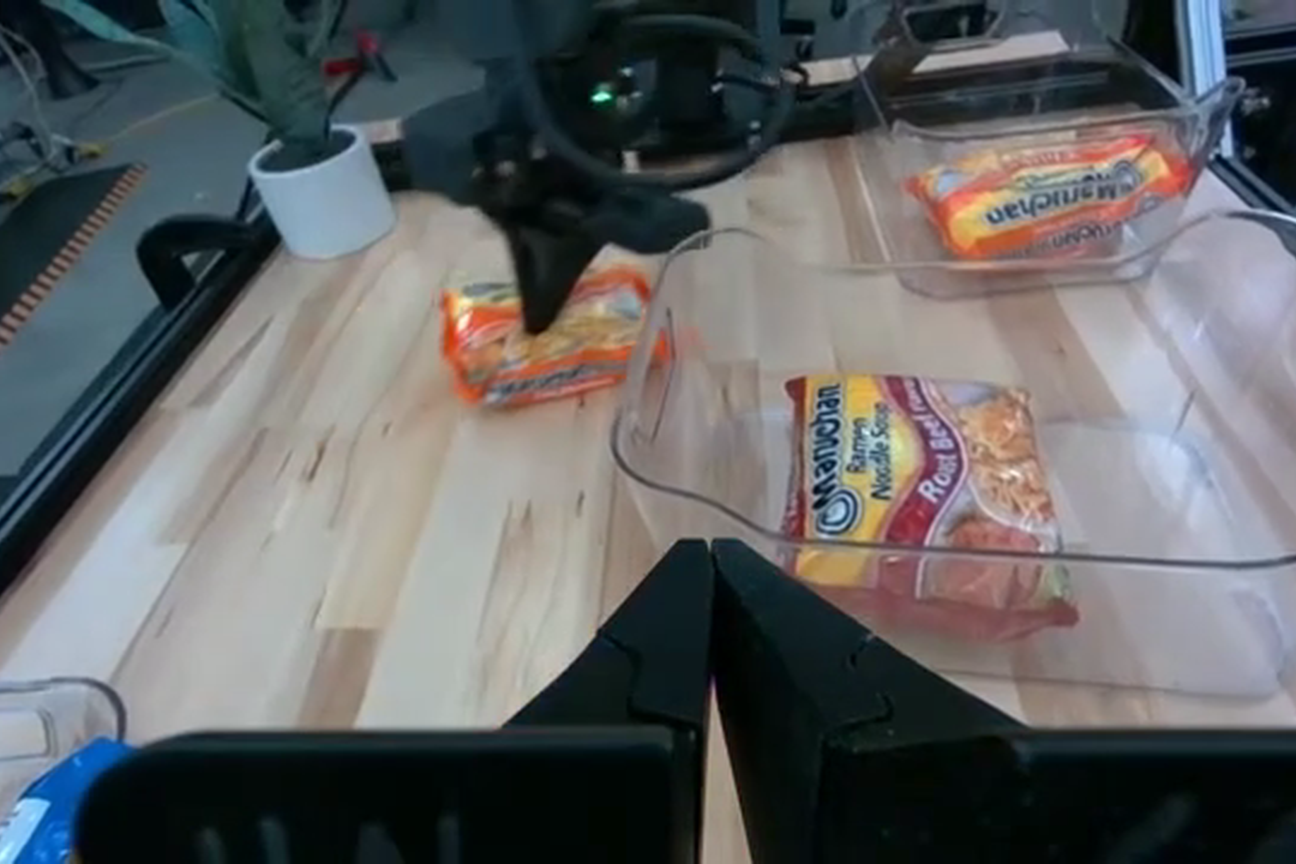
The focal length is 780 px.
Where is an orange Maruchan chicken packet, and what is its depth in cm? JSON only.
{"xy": [517, 368], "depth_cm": 46.5}
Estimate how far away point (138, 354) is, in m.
0.563
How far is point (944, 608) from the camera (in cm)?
31.4
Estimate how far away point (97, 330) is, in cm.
250.1
